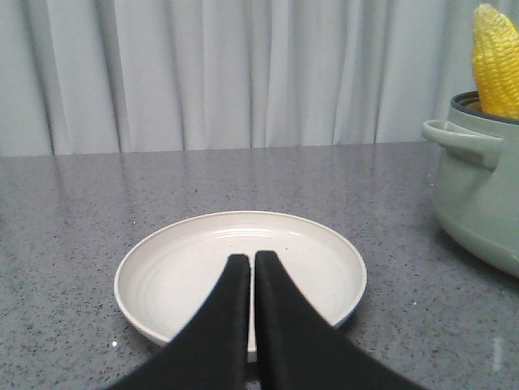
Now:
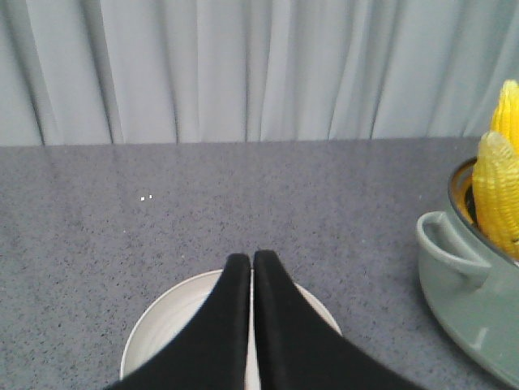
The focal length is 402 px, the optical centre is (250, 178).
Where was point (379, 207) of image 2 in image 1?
[388, 183]
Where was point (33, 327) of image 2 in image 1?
[23, 266]
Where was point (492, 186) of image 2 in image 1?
[491, 58]
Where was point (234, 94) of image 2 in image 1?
[238, 100]
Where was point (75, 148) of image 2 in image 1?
[83, 156]
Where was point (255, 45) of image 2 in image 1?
[257, 53]
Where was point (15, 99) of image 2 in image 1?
[30, 109]
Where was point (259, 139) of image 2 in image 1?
[263, 146]
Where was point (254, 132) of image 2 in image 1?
[259, 141]
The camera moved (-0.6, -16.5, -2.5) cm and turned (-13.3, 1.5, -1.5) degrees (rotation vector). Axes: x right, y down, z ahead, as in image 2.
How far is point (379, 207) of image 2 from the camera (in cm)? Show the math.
Match in image 1: (388, 183)
Lens distortion: small
Without the rotation = (388, 183) rotated by (13.3, -1.5, 1.5) degrees = (380, 92)
Disparity in y = 92 - 207 = -115 px
Pixels from centre = 92 - 178 = -86 px
Depth = (focal length * move down - pixels from centre * move ahead) / disparity = (402 * (-16.5) - (-86) * (-2.5)) / (-115) = (-6633 - 215) / (-115) = -6848 / (-115) = 59.5 cm
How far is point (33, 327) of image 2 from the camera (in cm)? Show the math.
Match in image 1: (23, 266)
Lens distortion: small
Without the rotation = (23, 266) rotated by (13.3, -1.5, 1.5) degrees = (13, 166)
Disparity in y = 166 - 327 = -161 px
Pixels from centre = 166 - 178 = -12 px
Depth = (focal length * move down - pixels from centre * move ahead) / disparity = (402 * (-16.5) - (-12) * (-2.5)) / (-161) = (-6633 - 30) / (-161) = -6663 / (-161) = 41.4 cm
